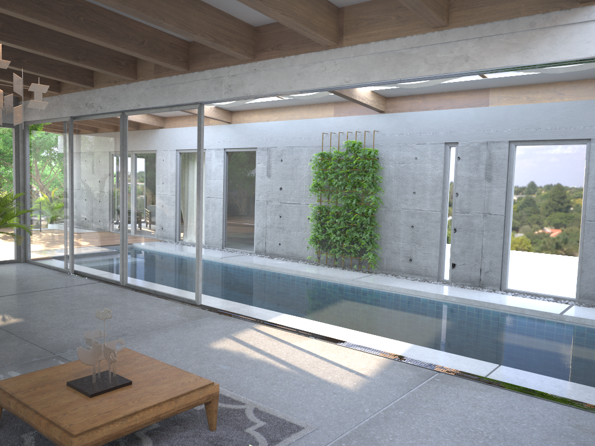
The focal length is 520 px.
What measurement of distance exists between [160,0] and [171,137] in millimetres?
2561

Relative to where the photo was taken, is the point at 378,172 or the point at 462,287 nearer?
the point at 462,287

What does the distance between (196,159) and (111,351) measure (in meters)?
4.00

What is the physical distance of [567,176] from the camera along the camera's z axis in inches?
312

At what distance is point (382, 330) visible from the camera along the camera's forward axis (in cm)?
633

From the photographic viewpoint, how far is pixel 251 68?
6.05 meters

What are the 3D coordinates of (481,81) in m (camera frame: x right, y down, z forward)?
(2.95, -2.27, 8.28)

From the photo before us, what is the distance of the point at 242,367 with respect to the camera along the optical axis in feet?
15.6

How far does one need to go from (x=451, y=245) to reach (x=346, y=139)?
298cm

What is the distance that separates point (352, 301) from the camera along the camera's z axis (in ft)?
25.7

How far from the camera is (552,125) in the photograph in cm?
796

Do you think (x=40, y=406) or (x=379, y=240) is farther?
(x=379, y=240)

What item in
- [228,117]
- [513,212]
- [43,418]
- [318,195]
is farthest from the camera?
[228,117]

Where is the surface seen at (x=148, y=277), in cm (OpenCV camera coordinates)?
(-225, 83, 779)

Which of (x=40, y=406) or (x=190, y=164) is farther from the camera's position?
(x=190, y=164)

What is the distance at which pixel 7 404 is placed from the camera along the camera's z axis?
321 centimetres

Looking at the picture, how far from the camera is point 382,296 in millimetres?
8268

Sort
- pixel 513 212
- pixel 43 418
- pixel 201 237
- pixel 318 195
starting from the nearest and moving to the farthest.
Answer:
pixel 43 418 < pixel 201 237 < pixel 513 212 < pixel 318 195

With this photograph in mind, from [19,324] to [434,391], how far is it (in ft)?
15.2

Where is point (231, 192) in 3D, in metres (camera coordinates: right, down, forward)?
(-1.61, -0.75, 12.59)

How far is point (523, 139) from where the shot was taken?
824cm

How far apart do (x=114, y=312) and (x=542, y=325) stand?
18.3 feet

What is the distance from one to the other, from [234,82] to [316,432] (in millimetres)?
4250
